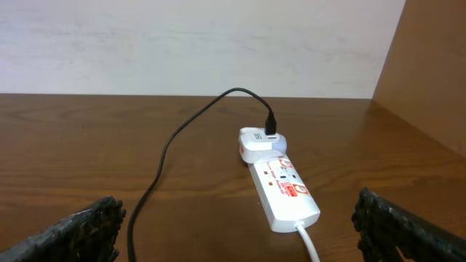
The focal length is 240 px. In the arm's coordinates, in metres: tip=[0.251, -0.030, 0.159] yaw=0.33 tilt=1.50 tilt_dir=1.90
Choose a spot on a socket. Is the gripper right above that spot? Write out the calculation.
Socket: pixel (282, 186)
Going straight down, the gripper lands: below the image
Error right in the image ≈ 0.079 m
Error up in the image ≈ 0.177 m
Image right, in the arm's axes = (cos(yaw), sin(yaw)) = (cos(0.33), sin(0.33)) = (0.946, 0.324)
Image up, in the arm's axes = (-sin(yaw), cos(yaw)) = (-0.324, 0.946)
Move = error right × image right + error up × image up = 0.079 × (0.946, 0.324) + 0.177 × (-0.324, 0.946) = (0.017, 0.193) m
Goal = tip + move = (0.251, -0.030) + (0.017, 0.193) = (0.268, 0.163) m
Distance to move = √(0.017² + 0.193²) = 0.194 m
Lined up (within 0.02 m)? 0.194 ≥ 0.02, so no
